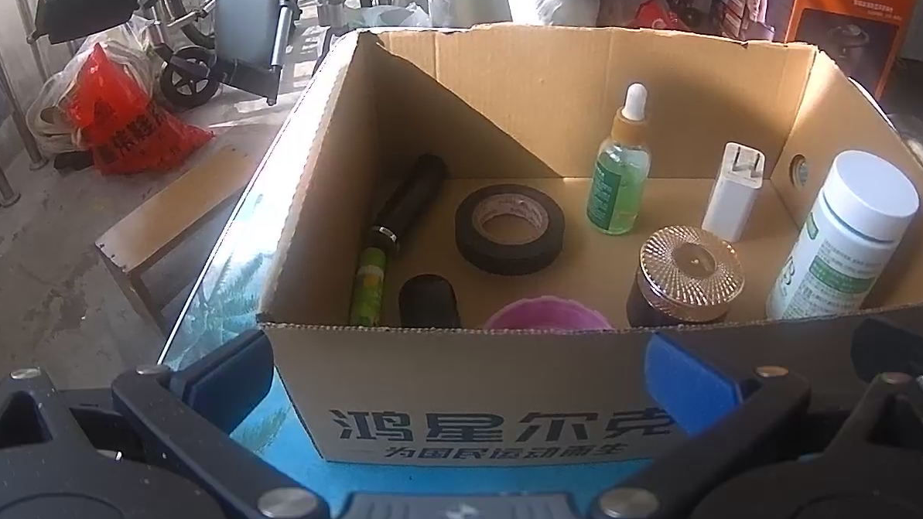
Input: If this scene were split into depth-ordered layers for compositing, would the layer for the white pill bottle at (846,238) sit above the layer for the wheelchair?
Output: yes
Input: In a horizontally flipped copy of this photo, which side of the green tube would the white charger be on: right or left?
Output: left
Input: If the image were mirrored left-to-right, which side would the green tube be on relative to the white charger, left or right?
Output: right
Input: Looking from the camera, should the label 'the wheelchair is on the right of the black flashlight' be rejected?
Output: yes
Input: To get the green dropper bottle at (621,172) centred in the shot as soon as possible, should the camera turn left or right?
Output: right
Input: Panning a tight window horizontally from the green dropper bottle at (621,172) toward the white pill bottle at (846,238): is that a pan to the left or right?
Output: right
